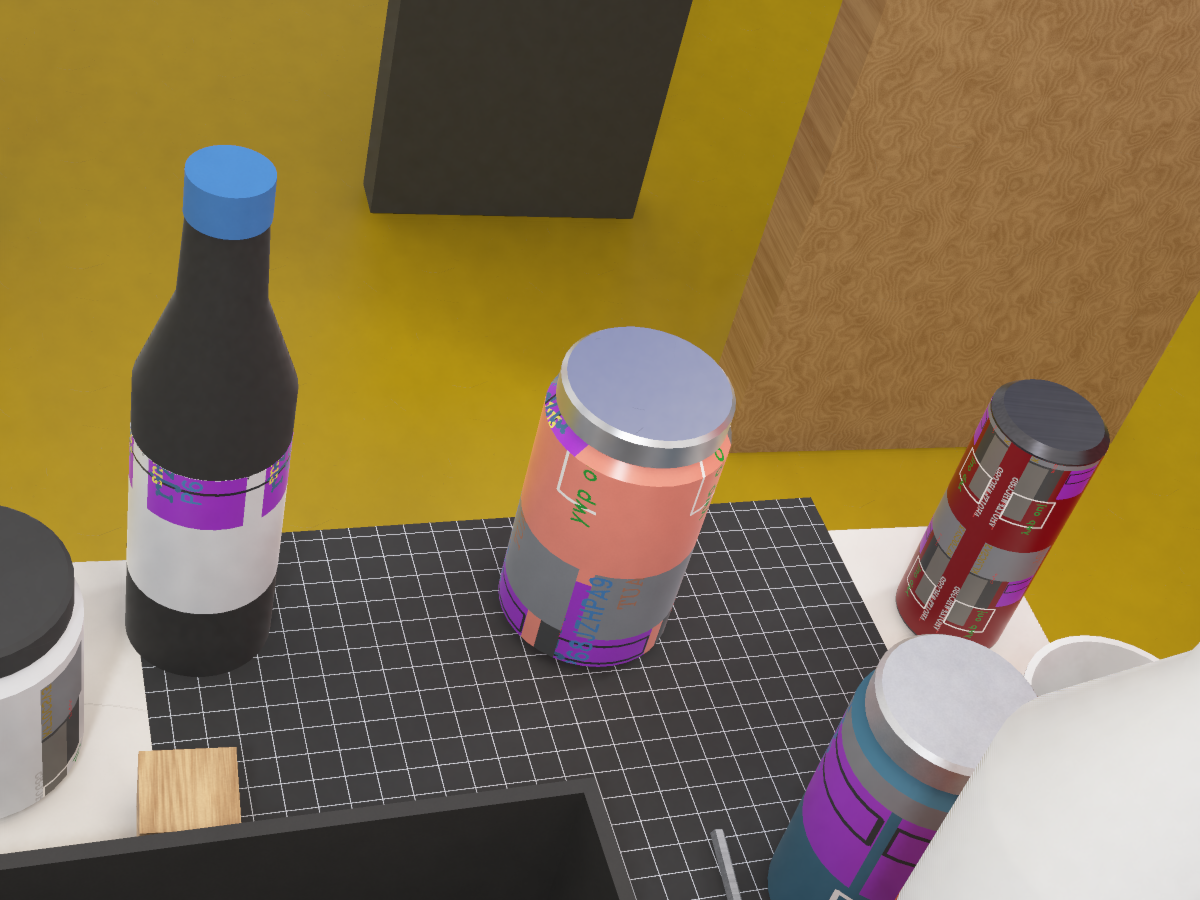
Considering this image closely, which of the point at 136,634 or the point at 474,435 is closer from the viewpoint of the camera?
the point at 136,634

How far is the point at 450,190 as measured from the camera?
2383mm

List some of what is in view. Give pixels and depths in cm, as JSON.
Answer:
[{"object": "bottle", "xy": [211, 433], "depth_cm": 59.5}]

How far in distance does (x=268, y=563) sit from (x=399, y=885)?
14.1 cm

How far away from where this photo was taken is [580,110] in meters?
2.340

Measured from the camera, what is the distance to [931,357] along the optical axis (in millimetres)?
2131

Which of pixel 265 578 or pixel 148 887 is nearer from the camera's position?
pixel 148 887

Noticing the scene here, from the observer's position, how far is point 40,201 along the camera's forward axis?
2.247 metres

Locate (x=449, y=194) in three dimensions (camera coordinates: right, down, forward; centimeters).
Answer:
(-21.5, -36.4, 238.7)

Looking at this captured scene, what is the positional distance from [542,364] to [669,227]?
407 mm

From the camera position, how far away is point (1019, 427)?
0.703 metres

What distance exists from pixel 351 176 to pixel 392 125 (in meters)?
0.179

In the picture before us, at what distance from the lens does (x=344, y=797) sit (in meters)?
0.661

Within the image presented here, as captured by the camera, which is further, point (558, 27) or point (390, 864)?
point (558, 27)

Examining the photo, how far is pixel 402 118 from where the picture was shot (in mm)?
2277

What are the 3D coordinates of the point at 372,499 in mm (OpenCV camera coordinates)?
(-269, 59, 1979)

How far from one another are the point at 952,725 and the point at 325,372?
1.628 meters

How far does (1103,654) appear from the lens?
0.654 metres
